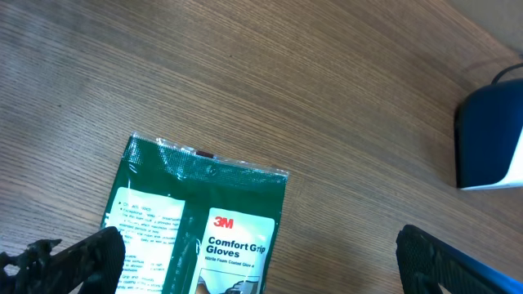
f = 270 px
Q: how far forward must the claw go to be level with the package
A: 3.8 in
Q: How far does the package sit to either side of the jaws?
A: Left by 2.1 in
